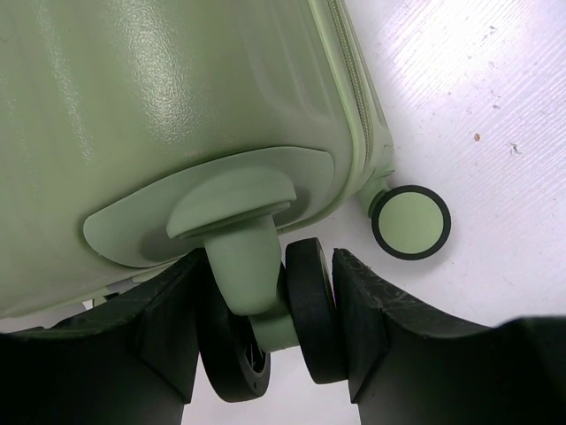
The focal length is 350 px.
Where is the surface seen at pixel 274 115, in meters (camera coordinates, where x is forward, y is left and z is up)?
(0.106, 0.003, 0.031)

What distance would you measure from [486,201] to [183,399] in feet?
0.84

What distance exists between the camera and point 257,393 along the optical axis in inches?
5.09

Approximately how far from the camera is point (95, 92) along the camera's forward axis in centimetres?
10.3

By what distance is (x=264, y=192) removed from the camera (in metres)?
0.10

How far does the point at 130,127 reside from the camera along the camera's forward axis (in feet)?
0.33

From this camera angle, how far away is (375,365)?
0.08m

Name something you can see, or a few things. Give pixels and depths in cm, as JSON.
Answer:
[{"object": "wheel", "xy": [308, 310], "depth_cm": 11.7}]

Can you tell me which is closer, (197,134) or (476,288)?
(197,134)

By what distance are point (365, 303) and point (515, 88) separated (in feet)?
0.81

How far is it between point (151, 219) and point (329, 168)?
6.9cm

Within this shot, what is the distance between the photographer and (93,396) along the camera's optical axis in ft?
0.20

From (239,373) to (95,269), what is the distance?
0.239 feet

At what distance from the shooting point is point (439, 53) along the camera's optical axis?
26.9cm

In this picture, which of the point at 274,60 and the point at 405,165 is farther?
the point at 405,165

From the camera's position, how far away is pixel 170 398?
96 millimetres

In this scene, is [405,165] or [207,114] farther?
[405,165]

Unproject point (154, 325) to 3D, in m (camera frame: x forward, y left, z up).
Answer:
(0.084, 0.032, -0.026)
